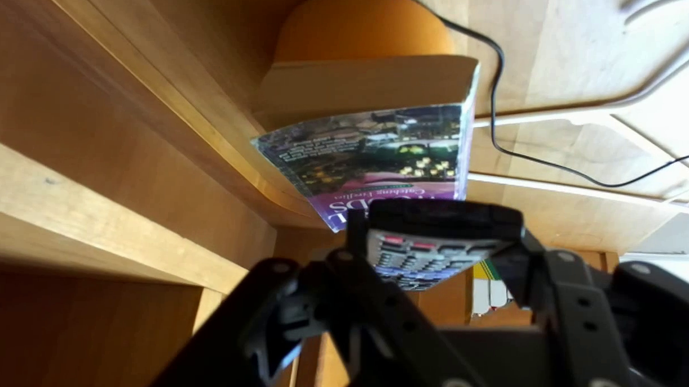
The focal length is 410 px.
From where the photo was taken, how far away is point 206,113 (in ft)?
1.20

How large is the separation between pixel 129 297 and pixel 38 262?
44mm

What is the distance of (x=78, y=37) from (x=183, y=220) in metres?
0.19

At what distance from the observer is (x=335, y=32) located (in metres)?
0.22

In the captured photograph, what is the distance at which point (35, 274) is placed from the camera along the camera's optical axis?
0.24 metres

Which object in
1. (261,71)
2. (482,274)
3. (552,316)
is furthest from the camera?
(482,274)

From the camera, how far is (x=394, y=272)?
0.574 feet

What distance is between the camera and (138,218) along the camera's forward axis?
0.17 meters

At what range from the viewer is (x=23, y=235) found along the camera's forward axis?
0.14 metres

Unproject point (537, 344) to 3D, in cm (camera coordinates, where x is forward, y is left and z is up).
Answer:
(9.1, -4.3, -3.3)

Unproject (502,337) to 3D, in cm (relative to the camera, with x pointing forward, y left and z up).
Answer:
(9.3, -3.6, -3.3)

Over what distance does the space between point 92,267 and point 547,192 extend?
1.353ft

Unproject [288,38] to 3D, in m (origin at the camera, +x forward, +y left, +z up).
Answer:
(0.240, 0.033, 0.090)

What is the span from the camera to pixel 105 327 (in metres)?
0.21

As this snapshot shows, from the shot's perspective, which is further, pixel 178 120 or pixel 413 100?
pixel 178 120

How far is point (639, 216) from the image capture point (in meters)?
0.46

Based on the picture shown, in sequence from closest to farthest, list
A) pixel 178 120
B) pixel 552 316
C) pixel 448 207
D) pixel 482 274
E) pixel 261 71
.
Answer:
pixel 552 316, pixel 448 207, pixel 261 71, pixel 178 120, pixel 482 274

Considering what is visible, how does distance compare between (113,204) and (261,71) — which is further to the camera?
(261,71)

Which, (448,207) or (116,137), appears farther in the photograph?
(116,137)

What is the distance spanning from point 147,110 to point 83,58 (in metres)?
0.06

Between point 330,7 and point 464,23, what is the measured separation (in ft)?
0.26

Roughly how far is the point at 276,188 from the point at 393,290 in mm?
414

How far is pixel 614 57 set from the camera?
25.2 centimetres
